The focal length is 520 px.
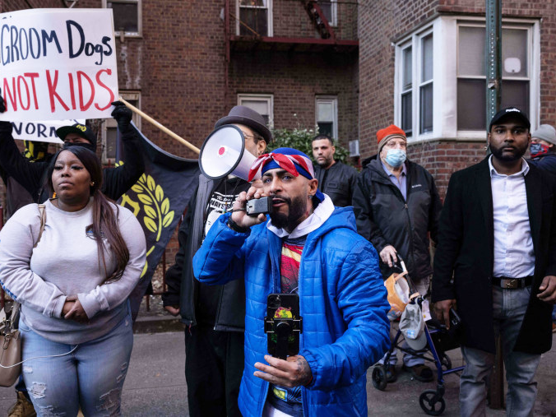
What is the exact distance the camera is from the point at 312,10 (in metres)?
12.5

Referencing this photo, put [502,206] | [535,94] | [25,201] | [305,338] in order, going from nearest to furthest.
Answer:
[305,338] < [502,206] < [25,201] < [535,94]

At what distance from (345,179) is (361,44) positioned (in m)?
6.36

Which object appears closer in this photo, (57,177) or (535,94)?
(57,177)

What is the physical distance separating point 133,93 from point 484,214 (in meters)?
9.98

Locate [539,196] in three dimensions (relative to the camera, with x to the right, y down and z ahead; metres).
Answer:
(1.68, -0.08, 3.35)

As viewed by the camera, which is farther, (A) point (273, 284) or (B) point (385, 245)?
(B) point (385, 245)

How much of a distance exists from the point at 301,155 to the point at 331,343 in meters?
0.79

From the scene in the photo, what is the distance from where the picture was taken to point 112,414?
9.34 ft

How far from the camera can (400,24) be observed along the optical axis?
924 centimetres

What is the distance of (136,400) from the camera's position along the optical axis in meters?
4.37

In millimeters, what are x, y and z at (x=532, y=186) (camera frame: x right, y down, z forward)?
(1649, -144, 3371)

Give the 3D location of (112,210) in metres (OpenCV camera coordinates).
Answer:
(-0.94, 0.01, 2.93)

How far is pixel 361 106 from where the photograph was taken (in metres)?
11.0

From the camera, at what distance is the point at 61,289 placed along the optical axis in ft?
8.83

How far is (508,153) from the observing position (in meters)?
3.36

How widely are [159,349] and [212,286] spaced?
10.1 feet

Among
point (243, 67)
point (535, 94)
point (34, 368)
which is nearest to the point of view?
point (34, 368)

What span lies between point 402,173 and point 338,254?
3122 millimetres

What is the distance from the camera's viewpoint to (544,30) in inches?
322

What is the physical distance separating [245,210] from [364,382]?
35.4 inches

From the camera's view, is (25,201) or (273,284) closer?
(273,284)

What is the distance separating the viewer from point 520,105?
8.28m
